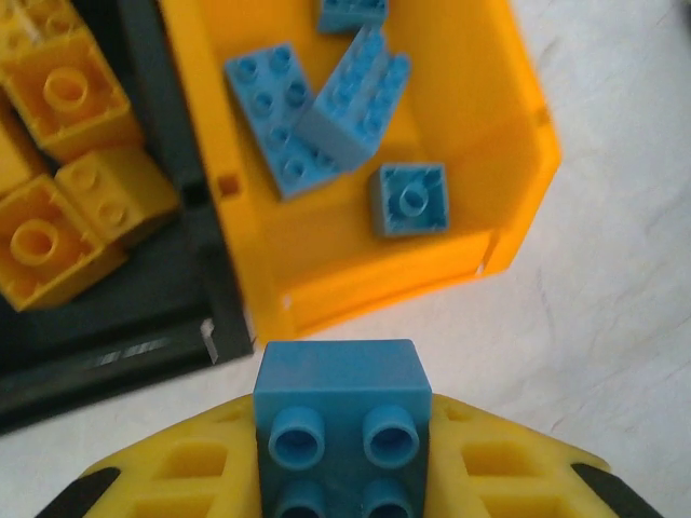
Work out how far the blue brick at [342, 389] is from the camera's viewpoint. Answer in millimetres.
Around 72 mm.

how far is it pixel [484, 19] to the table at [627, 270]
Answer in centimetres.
About 18.1 cm.

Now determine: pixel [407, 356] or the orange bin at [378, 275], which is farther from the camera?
The orange bin at [378, 275], by depth.

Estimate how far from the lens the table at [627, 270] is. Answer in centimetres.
Roughly 25.3 cm from the viewpoint.

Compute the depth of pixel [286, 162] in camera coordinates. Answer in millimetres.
Roughly 181 mm from the viewpoint.

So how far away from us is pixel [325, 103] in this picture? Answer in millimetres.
The depth is 166 mm.

